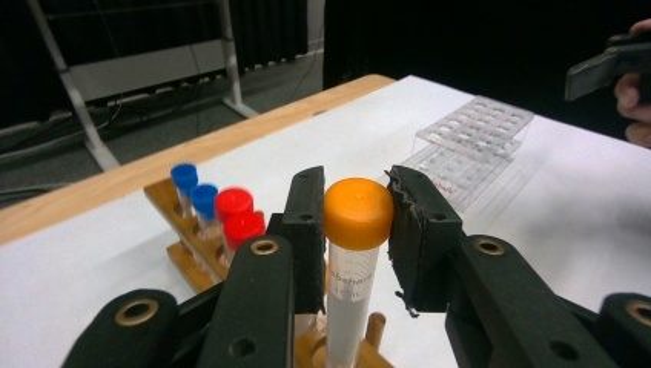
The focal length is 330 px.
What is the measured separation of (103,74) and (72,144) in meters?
0.42

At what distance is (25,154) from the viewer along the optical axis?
5.064 ft

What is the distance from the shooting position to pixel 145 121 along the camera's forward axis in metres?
1.83

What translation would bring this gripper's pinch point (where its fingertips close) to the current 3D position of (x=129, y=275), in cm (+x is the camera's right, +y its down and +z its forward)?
(-18.5, 7.4, 18.3)

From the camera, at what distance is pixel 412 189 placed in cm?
8.5

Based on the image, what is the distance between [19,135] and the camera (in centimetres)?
165.4

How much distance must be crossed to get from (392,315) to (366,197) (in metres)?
0.22

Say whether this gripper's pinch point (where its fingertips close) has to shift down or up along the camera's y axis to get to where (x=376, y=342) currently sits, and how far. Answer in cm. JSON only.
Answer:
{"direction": "down", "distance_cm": 8.4}

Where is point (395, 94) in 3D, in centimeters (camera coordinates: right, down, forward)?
(13.4, -17.4, 64.2)

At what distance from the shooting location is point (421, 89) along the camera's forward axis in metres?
0.66

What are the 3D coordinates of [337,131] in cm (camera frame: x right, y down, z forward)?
(1.8, -8.3, 51.9)

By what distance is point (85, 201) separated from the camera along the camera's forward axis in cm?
40.1

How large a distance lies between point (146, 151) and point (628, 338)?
70.84 inches

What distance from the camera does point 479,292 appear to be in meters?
0.06

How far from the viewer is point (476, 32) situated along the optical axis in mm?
1036

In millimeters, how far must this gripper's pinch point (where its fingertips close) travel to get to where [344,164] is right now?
335

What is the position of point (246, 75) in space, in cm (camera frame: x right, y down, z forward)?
(-57.4, -79.0, 241.5)

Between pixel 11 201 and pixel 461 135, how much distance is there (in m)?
1.65

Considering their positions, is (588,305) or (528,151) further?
(528,151)

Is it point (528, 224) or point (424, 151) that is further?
point (424, 151)

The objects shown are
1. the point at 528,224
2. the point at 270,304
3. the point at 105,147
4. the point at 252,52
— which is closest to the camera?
the point at 270,304

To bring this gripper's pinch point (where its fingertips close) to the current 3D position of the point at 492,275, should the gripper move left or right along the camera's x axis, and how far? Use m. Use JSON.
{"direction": "right", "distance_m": 0.021}

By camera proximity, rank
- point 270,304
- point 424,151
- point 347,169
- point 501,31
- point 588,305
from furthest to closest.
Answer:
point 501,31
point 424,151
point 347,169
point 588,305
point 270,304

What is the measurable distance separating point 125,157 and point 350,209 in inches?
68.84

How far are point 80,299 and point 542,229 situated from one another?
450 millimetres

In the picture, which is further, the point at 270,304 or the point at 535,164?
the point at 535,164

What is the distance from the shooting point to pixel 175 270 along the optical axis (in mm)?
303
